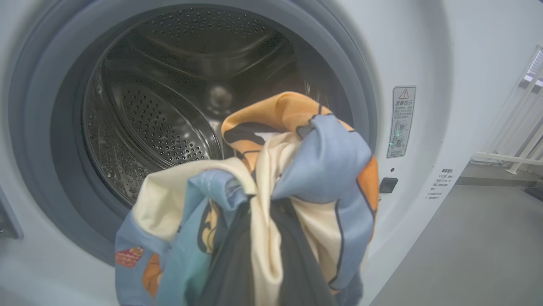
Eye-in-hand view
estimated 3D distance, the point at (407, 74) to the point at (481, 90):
8.6 cm
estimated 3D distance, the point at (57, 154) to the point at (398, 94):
30.4 cm
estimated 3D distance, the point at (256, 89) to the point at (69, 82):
38.2 cm
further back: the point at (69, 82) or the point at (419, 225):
the point at (419, 225)
